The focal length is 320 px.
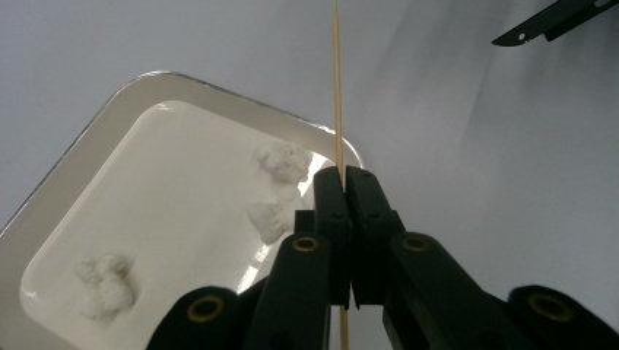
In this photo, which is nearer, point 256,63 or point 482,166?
point 482,166

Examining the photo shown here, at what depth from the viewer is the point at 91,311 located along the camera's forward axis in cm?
14.1

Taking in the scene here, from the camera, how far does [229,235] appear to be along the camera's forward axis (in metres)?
0.160

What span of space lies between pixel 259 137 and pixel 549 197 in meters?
0.156

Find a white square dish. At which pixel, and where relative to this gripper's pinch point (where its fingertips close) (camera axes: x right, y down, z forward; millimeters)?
(64,197), offset (-139, 6, 53)

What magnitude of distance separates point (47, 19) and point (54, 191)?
15.1 cm

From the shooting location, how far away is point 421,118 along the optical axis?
18.1 cm

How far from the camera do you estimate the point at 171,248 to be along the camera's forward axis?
0.522 feet

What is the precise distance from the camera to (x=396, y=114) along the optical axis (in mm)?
183

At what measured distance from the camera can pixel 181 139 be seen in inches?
7.18

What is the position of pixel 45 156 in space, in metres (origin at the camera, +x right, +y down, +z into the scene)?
(-0.155, -0.010, 0.185)

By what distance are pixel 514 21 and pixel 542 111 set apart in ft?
0.227

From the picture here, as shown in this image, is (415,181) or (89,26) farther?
(89,26)

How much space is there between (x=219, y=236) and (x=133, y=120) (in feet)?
0.296

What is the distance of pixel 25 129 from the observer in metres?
0.193

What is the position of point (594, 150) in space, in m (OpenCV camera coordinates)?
(0.154, -0.013, 0.168)

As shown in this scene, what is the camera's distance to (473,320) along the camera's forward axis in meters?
0.050

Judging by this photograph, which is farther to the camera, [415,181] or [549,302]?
[415,181]

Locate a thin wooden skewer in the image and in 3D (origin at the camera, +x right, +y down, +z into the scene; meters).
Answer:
(337, 88), at (0.018, -0.051, 0.188)
